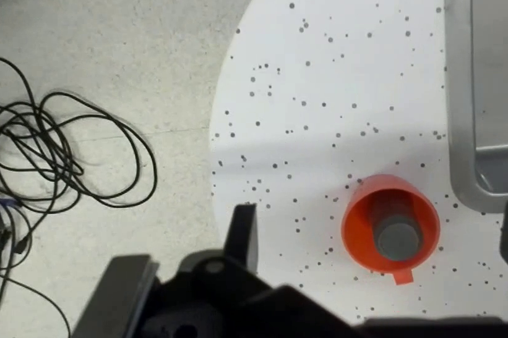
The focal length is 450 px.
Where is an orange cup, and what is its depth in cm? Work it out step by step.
Position in the image: (386, 202)
Endpoints: (350, 200), (429, 255)
Span in pixels = sqrt((429 - 350)^2 + (255 - 200)^2) = 96 px
Real span ≈ 5.9 cm
Distance = focal length * real span / span in pixels = 450 * 5.9 / 96 = 27.7 cm
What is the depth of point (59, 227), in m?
1.013
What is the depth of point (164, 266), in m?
1.017
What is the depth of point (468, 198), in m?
0.300
